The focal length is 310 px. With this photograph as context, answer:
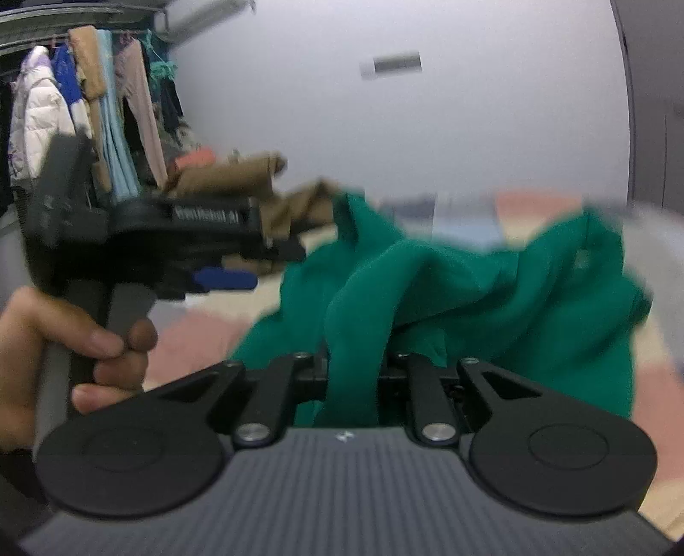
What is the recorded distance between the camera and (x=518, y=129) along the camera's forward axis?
4.828ft

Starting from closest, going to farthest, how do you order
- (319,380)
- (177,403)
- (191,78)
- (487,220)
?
(177,403) → (319,380) → (487,220) → (191,78)

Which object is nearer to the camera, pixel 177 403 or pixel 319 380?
pixel 177 403

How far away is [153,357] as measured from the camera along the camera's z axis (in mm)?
433

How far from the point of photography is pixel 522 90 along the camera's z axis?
1.368m

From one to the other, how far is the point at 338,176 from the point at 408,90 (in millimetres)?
660

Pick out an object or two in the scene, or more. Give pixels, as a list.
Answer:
- green garment (491, 291)

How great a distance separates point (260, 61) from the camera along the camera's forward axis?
5.401 feet

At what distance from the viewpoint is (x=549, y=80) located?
1290mm

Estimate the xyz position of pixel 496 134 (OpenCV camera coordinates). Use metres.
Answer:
(0.823, -0.682, 1.521)

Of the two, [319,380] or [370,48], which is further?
[370,48]

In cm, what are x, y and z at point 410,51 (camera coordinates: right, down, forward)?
(34.4, -111.4, 143.6)

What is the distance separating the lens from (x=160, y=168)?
1.428 metres

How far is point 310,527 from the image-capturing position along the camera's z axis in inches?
1.32

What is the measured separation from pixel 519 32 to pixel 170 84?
2.023m

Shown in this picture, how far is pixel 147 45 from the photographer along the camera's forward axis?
1.287m

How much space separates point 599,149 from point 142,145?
2.568 meters

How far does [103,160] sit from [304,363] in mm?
1663
